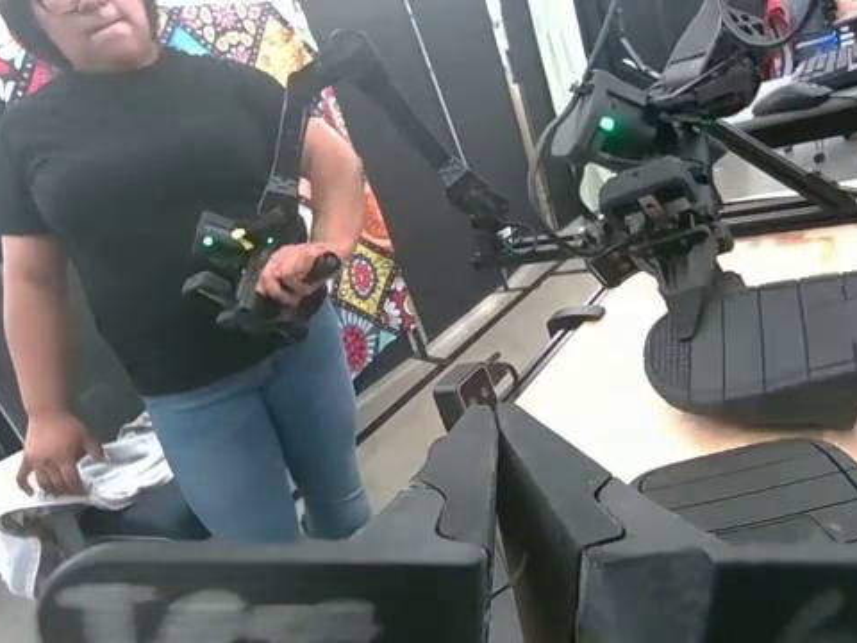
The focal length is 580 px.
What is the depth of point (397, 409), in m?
2.487
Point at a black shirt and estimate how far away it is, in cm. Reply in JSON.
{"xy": [129, 150], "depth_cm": 68.2}
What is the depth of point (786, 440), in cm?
29.3
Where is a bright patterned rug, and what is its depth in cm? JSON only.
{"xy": [252, 33], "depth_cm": 211.8}
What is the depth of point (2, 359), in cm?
124.8
